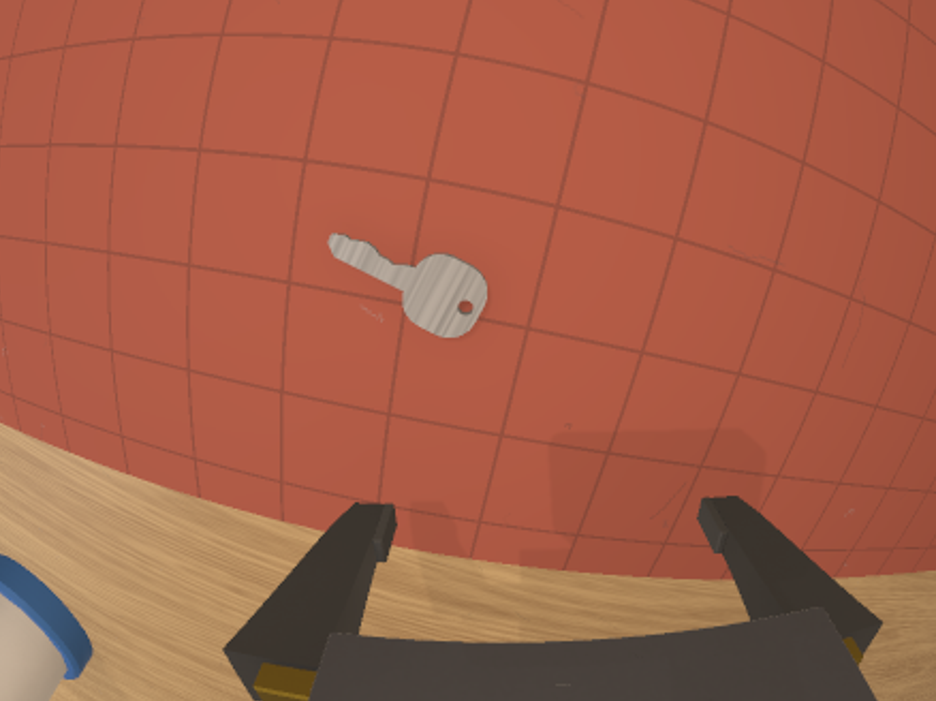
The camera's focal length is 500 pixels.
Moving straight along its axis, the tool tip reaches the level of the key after 25 millimeters.
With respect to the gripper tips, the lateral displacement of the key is 32 millimeters to the left.
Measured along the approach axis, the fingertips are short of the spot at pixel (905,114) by 33 millimeters.
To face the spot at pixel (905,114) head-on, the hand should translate 116 millimeters to the right and 112 millimeters up.
